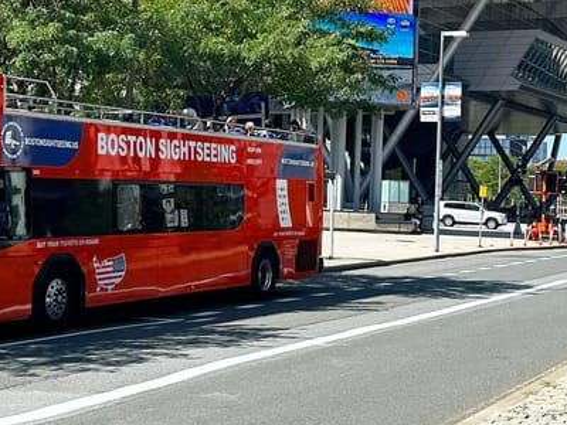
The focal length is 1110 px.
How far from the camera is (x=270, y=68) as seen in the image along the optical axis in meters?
25.8

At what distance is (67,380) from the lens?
11.1m

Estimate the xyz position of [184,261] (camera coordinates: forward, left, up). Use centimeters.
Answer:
(1847, 162, -80)

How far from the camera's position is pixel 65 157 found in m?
15.6

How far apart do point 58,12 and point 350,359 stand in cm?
1137

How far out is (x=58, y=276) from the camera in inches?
610

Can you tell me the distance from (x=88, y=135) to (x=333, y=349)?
4.95 m

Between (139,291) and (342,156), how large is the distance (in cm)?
4852

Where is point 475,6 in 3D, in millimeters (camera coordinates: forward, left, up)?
(70517, -12313, 13204)

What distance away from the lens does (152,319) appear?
17567mm

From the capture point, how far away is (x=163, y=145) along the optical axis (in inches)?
710

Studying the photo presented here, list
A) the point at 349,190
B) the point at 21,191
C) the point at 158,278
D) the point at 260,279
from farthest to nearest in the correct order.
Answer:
the point at 349,190
the point at 260,279
the point at 158,278
the point at 21,191

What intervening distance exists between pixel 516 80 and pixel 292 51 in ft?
165

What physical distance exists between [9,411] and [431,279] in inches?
752

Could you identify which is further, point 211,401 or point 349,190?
point 349,190

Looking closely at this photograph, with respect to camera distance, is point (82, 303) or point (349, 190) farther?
point (349, 190)

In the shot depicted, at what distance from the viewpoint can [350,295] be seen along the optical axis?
74.2 feet

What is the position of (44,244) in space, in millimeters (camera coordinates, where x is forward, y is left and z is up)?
(15034, 3199, -421)

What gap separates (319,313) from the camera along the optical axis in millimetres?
18566

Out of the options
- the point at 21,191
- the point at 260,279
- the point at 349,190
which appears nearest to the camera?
the point at 21,191

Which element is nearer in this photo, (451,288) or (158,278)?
(158,278)

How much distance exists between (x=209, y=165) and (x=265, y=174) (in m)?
2.16

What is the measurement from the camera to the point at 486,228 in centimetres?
7203
